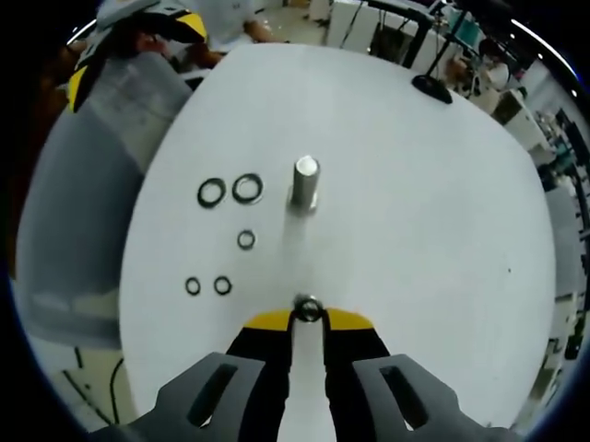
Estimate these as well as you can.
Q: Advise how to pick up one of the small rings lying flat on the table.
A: Pinch it gently by its edges
Q: How far back from the lens is the surface at <355, 200>?
A: 19.7 centimetres.
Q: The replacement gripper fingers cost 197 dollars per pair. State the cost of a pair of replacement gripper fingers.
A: 197 dollars
Q: Give me the range from the camera to the small washer at <308, 309>.
A: 12.3 centimetres.
Q: Estimate how far the surface at <315, 175> lies from the small washer at <308, 309> in the physical scene.
A: 9.2 centimetres.
Q: depth from camera for the surface at <336, 243>
A: 18.4 centimetres.
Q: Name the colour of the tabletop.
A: White
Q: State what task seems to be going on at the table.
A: Sorting or stacking rings onto a post
